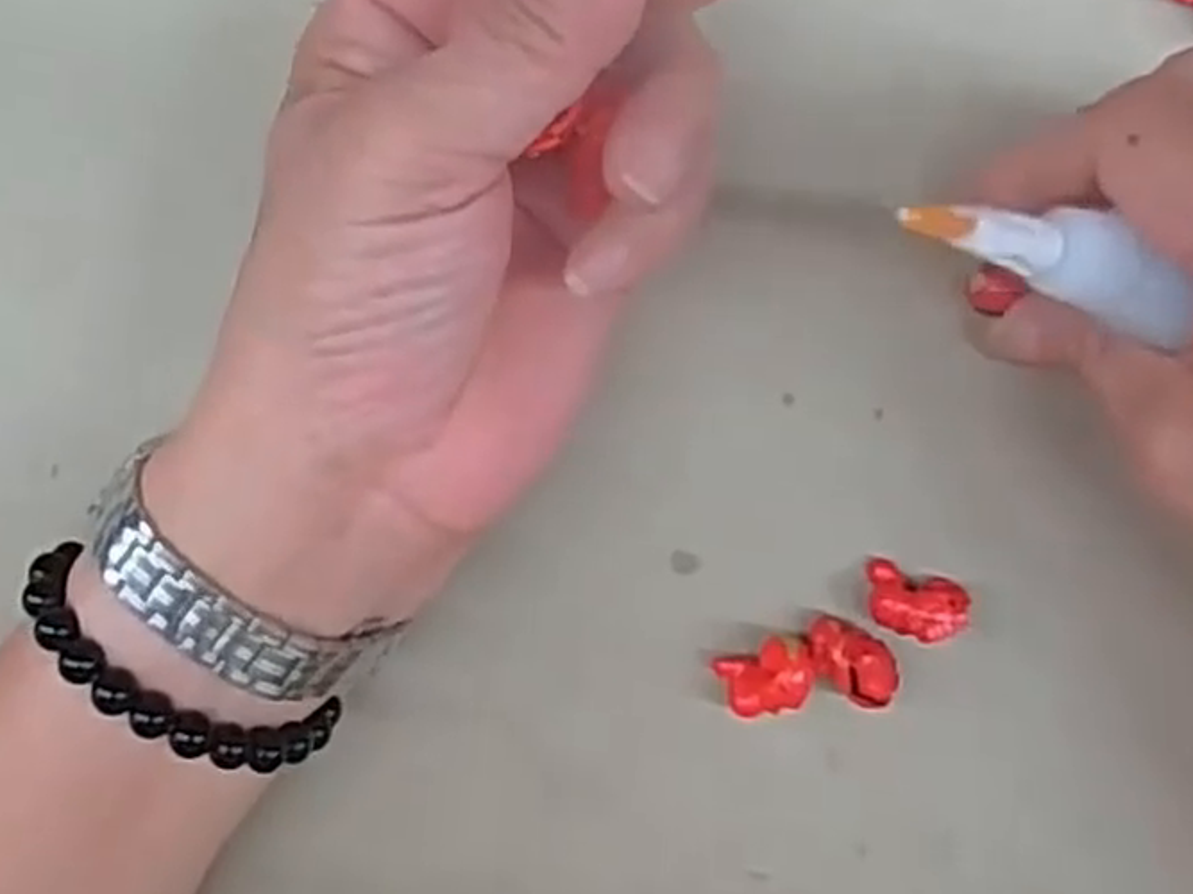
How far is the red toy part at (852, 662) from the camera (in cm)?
26.6
